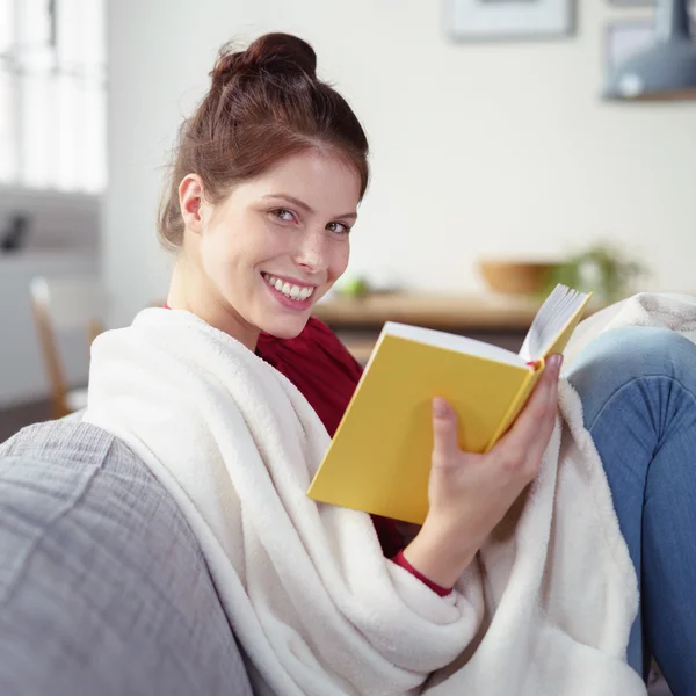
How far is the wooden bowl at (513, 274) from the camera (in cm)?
342.8
